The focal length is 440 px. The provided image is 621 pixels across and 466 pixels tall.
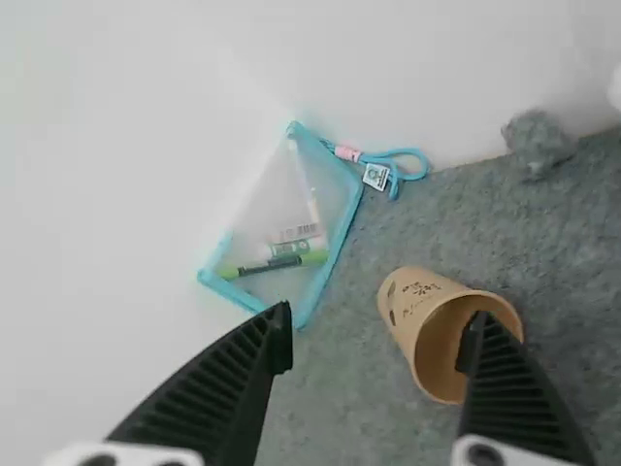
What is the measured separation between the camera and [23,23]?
0.35 metres

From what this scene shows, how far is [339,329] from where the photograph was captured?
0.42m

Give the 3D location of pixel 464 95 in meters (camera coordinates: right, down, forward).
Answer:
(0.122, -0.116, 0.369)

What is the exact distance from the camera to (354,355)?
0.38 m

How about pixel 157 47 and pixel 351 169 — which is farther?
pixel 351 169

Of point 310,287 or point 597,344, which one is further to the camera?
point 310,287

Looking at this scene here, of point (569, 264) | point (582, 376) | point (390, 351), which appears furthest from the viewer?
point (390, 351)

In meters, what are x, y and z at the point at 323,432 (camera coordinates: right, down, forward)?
(0.003, 0.163, 0.359)

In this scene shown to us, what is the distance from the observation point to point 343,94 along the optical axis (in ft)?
1.42

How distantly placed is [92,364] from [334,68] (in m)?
0.34

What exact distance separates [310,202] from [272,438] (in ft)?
0.80

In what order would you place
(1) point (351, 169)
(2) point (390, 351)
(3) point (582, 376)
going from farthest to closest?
(1) point (351, 169), (2) point (390, 351), (3) point (582, 376)

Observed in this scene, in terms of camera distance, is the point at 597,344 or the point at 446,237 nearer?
the point at 597,344

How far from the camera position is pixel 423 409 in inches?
11.92

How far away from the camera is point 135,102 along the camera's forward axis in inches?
15.87

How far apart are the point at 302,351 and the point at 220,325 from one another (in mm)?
87

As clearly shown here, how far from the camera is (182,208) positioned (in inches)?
16.77

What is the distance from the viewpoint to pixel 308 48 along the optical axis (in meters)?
0.40

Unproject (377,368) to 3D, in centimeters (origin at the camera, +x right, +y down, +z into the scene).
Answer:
(4.7, 11.0, 35.6)

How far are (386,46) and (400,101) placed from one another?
60 mm

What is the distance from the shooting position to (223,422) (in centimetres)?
8.6

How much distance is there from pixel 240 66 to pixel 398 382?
1.123ft

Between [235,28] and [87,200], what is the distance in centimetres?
20.8
